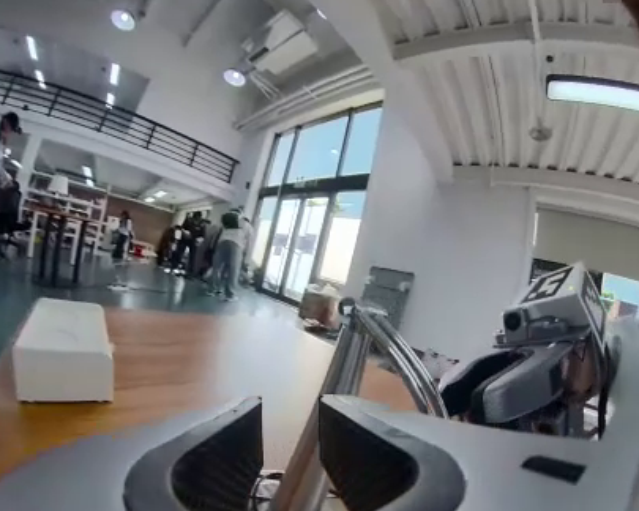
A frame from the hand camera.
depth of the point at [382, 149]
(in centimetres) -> about 398.7 centimetres
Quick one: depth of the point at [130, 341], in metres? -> about 0.442 metres
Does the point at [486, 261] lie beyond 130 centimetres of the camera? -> yep
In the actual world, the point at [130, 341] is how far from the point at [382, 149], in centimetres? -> about 437.4 centimetres
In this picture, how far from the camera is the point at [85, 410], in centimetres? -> about 19.2 centimetres
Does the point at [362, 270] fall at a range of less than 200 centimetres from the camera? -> nope
